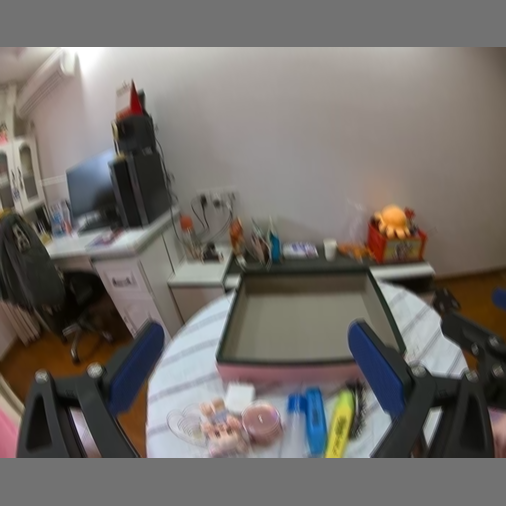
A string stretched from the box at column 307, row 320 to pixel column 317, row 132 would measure 1.024 metres.
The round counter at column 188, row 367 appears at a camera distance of 0.328 metres.
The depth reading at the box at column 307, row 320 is 0.402 metres.
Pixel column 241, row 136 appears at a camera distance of 1.087 metres.
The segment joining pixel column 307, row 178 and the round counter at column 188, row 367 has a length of 1.096 metres.
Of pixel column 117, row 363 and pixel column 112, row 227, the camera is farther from pixel column 112, row 227.
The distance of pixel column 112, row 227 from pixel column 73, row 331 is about 1.002 metres.
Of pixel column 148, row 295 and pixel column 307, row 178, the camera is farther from pixel column 307, row 178.
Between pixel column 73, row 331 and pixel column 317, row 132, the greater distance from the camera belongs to pixel column 73, row 331.
